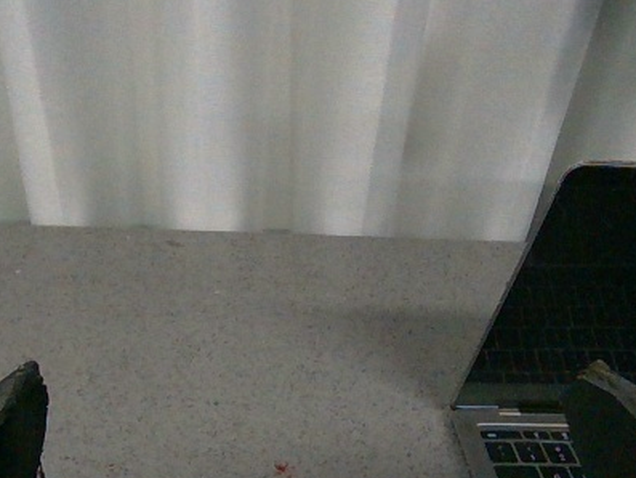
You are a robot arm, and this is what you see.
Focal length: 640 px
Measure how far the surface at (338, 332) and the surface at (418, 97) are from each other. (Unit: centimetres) Roughly 22 cm.
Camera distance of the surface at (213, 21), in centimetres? Roughly 52 cm.
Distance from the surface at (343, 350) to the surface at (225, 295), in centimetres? Roughly 11 cm.
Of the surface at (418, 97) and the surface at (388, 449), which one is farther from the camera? The surface at (418, 97).
